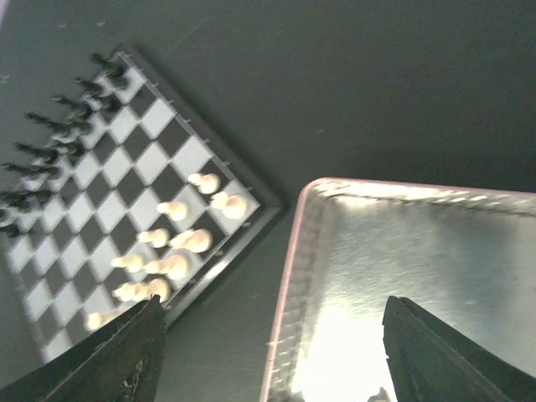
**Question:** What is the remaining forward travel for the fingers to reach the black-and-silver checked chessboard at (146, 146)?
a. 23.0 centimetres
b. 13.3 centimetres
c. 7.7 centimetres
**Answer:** a.

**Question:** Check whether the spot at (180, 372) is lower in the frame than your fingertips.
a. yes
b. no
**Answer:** a.

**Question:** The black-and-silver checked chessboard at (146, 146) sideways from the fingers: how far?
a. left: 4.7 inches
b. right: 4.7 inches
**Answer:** a.

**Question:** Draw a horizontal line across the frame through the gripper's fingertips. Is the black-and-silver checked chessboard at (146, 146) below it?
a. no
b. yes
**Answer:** a.

